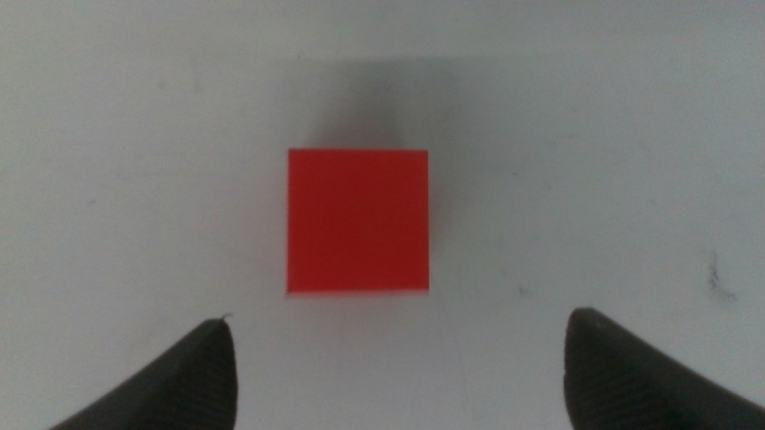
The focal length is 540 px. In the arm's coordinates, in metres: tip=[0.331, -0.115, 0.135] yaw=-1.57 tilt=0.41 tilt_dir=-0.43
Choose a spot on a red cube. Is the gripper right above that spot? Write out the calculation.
Red cube: pixel (356, 228)
Where the gripper would land: (345, 289)
Error right in the image ~ -0.001 m
Error up in the image ~ 0.028 m
Image right, in the arm's axes = (cos(yaw), sin(yaw)) = (cos(-1.57), sin(-1.57)) = (0.001, -1.000)
Image up, in the arm's axes = (-sin(yaw), cos(yaw)) = (1.000, 0.001)
Move = error right * image right + error up * image up = -0.001 * (0.001, -1.000) + 0.028 * (1.000, 0.001) = (0.028, 0.001) m
Goal = tip + move = (0.331, -0.115) + (0.028, 0.001) = (0.359, -0.114) m
Length of the move = sqrt(0.028**2 + 0.001**2) = 0.028 m
Lined up (within 0.02 m)? 0.028 >= 0.02, so no
